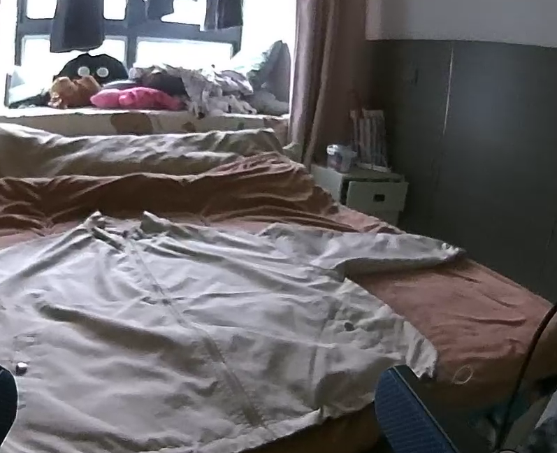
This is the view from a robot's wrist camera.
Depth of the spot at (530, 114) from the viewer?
The camera is 154.3 centimetres from the spot at (530, 114).
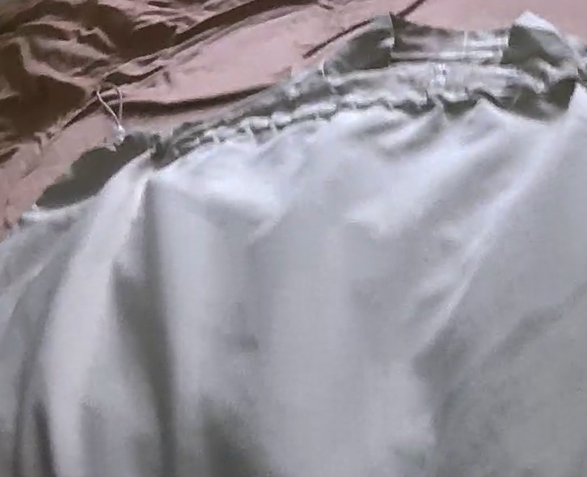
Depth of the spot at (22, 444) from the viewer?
The camera is 16.3 centimetres from the spot at (22, 444).
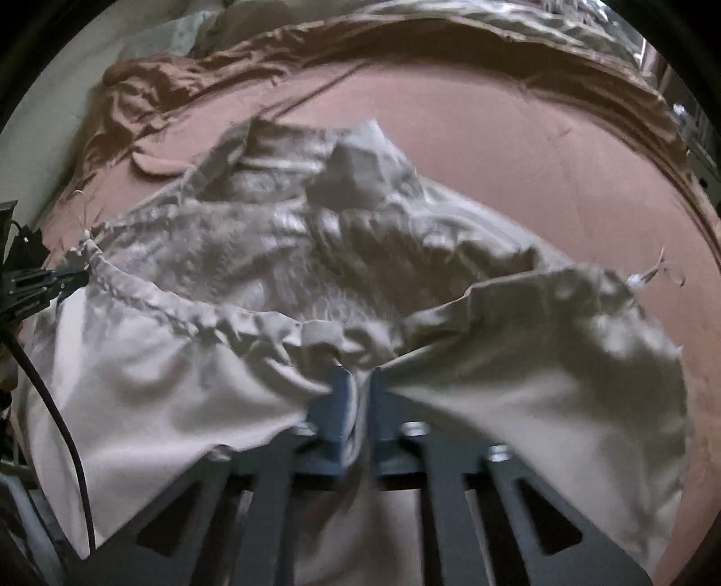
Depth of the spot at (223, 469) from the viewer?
The camera is 5.9 centimetres from the spot at (223, 469).
